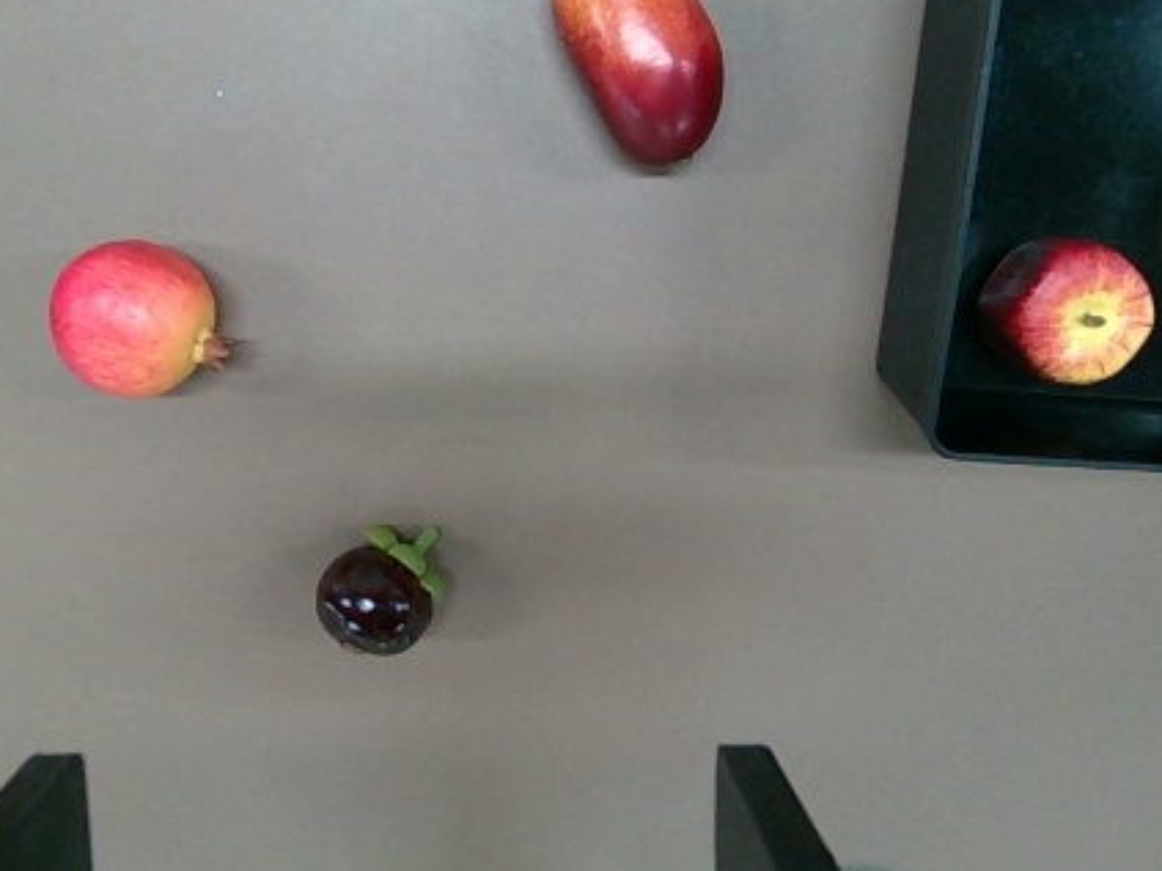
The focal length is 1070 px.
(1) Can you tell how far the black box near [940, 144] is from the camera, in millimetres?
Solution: 479 mm
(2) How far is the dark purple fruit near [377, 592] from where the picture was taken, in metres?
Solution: 0.543 m
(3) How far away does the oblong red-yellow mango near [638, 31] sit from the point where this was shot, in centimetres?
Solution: 47.4 cm
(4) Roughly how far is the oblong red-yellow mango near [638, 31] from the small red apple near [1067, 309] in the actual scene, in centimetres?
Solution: 23.5 cm
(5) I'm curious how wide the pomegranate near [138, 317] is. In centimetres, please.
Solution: 7.8 cm
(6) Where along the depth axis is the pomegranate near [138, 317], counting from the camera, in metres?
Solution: 0.498 m
